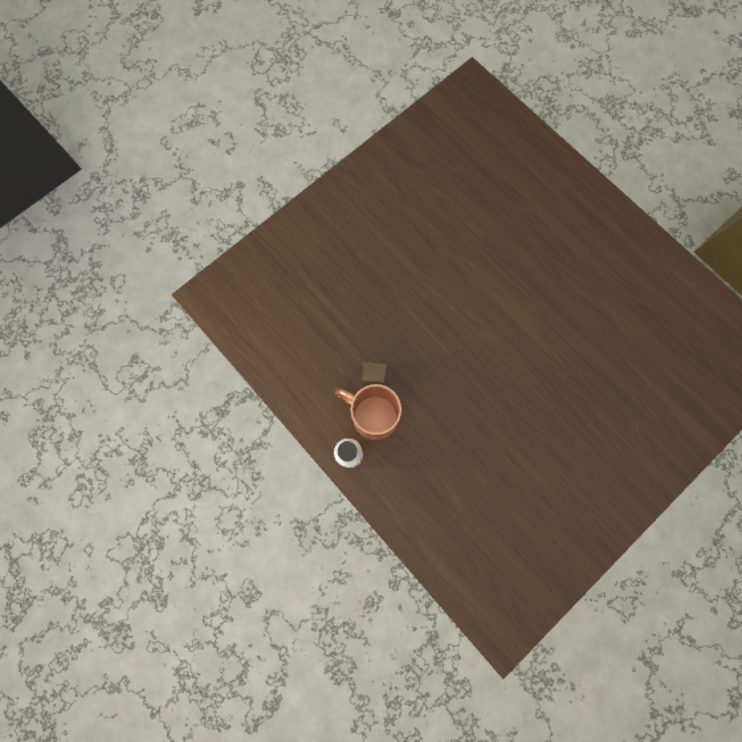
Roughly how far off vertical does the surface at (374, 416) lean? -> 90 deg.
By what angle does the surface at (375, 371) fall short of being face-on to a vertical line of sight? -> 0 deg.
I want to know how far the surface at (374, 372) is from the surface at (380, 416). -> 99 millimetres.
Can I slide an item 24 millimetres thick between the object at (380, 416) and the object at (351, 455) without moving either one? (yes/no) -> No.
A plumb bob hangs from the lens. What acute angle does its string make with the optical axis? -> 12 deg.
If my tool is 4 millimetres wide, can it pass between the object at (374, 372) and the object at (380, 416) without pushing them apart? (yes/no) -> Yes.
